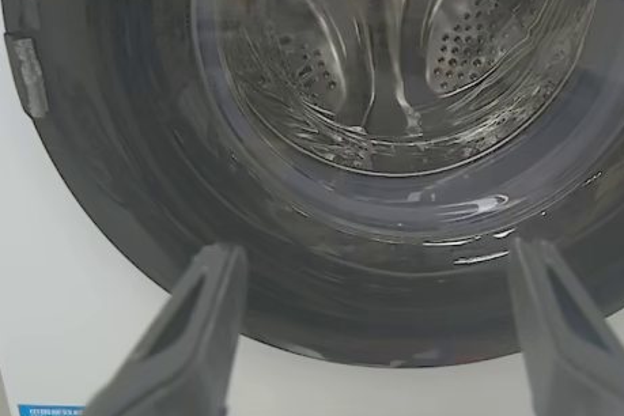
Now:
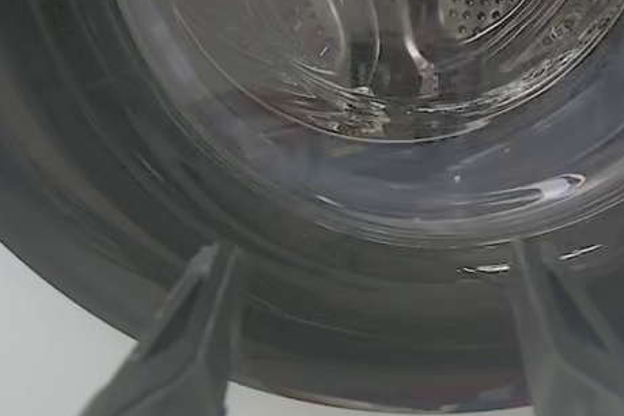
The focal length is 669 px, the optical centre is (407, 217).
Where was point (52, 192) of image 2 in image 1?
[134, 189]
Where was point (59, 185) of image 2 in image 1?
[140, 184]
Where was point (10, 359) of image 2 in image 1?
[70, 315]
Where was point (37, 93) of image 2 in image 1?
[135, 119]
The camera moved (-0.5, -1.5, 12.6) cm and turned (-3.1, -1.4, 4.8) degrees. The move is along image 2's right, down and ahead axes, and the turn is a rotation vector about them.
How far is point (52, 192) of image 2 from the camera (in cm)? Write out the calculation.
In image 1: (134, 189)
Lens distortion: small
Corrected for the turn = (134, 189) rotated by (3.1, 1.4, -4.8) degrees = (149, 175)
Shift in x = 149 - 52 = 97 px
Pixels from centre = 149 - 407 = -258 px
Depth = (focal length * move right - pixels from centre * move ahead) / shift = (669 * (-0.5) - (-258) * 12.6) / 97 = (-334.5 - (-3250.8)) / 97 = 2916.3 / 97 = 30.1 cm
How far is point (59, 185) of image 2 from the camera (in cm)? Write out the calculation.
In image 1: (140, 184)
Lens distortion: small
Corrected for the turn = (140, 184) rotated by (3.1, 1.4, -4.8) degrees = (155, 170)
Shift in x = 155 - 59 = 96 px
Pixels from centre = 155 - 407 = -252 px
Depth = (focal length * move right - pixels from centre * move ahead) / shift = (669 * (-0.5) - (-252) * 12.6) / 96 = (-334.5 - (-3175.2)) / 96 = 2840.7 / 96 = 29.6 cm
